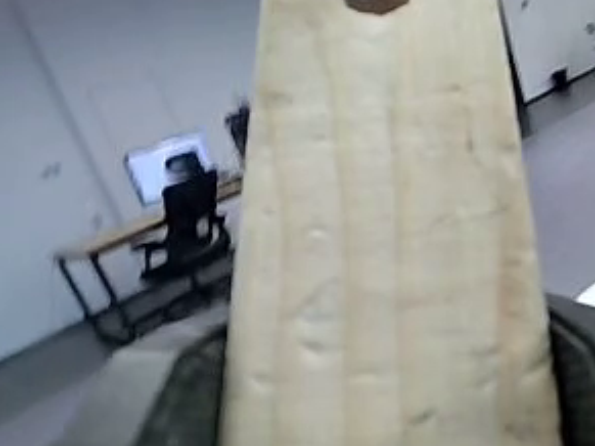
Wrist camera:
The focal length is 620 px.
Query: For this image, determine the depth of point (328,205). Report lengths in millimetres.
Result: Around 86 millimetres.
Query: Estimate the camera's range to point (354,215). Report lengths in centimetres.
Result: Its depth is about 8.4 centimetres.
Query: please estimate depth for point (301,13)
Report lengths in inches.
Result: Roughly 4.0 inches.
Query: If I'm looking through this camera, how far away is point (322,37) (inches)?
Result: 3.9 inches.
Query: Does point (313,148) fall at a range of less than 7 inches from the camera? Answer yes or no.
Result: Yes.
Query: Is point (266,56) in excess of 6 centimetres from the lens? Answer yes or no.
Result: Yes.
